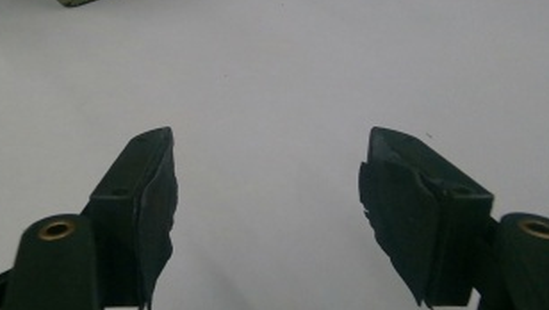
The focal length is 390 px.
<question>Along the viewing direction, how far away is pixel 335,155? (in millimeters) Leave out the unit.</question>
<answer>204</answer>
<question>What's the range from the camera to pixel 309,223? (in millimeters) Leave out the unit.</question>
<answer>178</answer>
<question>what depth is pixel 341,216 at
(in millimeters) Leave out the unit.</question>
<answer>181</answer>
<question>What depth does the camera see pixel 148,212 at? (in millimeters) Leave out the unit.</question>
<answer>73</answer>
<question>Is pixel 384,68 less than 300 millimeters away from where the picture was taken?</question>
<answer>yes</answer>
